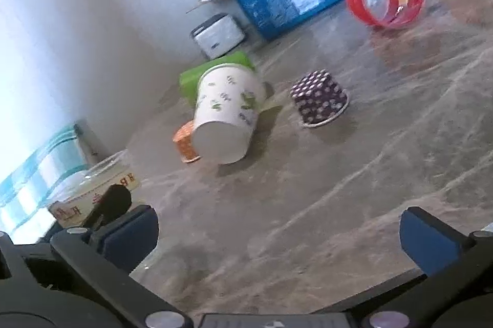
Operator: Is the x-value of the white paper cup located at 224,112 larger than that of the dotted dark cup located at 317,98 in the image?
Robot: no
Operator: If motion from the white paper cup located at 224,112's position to the dotted dark cup located at 317,98's position continued one more equal step, would it end up to the right or left of the dotted dark cup located at 317,98?
Robot: right
